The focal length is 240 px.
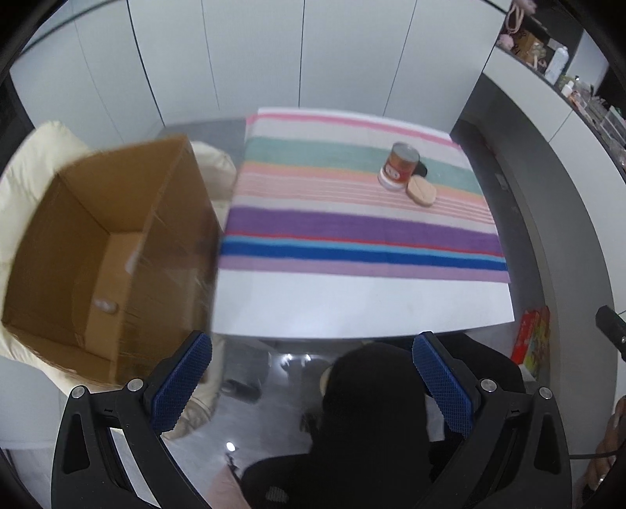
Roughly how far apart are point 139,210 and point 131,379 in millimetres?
319

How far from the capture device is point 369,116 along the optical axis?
0.535 metres

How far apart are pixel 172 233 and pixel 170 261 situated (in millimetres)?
29

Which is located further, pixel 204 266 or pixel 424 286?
pixel 424 286

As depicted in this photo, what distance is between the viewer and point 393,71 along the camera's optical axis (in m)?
0.844

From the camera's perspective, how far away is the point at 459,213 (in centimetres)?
42.9

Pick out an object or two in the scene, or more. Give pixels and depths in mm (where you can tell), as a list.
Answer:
- cream armchair (24, 164)
- red can (400, 165): 377 mm
- round tan disc (421, 190): 419 mm
- colourful box (532, 340)
- open cardboard box (106, 250): 380 mm

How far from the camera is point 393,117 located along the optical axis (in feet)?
3.659

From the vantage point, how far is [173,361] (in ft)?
0.252

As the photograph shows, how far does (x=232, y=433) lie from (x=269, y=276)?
0.622m

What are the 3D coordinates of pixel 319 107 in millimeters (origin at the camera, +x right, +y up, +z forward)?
(45, 864, 1114)

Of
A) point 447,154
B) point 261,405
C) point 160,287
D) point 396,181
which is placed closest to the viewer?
point 160,287

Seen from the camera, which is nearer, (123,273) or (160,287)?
(160,287)

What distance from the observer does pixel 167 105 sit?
1.030 m

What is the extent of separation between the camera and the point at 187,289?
10.57 inches

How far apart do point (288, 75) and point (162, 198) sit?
1.158 m

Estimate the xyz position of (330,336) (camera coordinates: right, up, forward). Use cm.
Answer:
(2.7, -9.8, 32.4)

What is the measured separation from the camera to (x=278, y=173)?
42.7 cm
